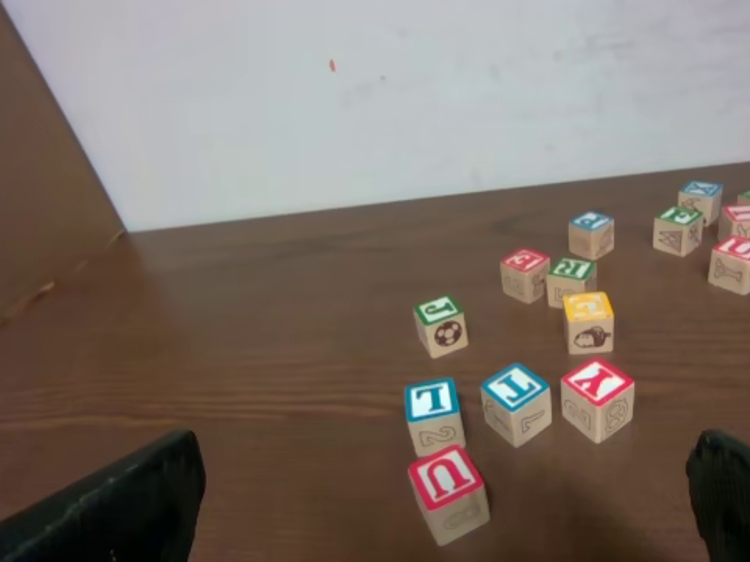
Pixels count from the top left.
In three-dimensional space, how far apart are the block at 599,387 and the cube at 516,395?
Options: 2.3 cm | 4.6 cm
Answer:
4.6 cm
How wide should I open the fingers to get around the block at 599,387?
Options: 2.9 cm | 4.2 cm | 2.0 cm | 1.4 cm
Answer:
4.2 cm
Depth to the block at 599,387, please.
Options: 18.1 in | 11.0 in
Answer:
11.0 in
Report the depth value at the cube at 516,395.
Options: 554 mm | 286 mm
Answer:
286 mm
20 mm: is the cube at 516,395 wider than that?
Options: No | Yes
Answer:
Yes
